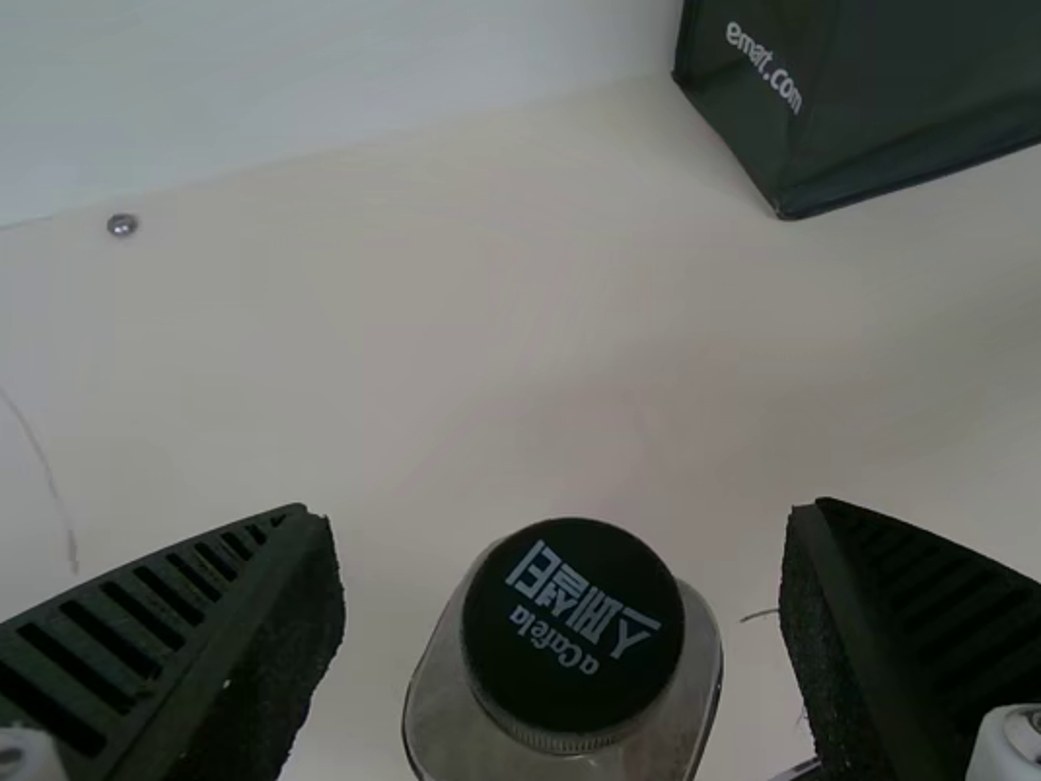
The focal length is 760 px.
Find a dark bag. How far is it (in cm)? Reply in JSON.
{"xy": [843, 102], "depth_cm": 35.9}
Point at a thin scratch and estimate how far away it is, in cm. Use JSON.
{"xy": [65, 520], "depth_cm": 30.0}
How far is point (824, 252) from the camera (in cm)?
39.7
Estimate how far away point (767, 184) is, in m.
0.40
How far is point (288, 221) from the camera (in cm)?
37.9
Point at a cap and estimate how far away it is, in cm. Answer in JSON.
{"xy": [571, 612], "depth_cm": 13.1}
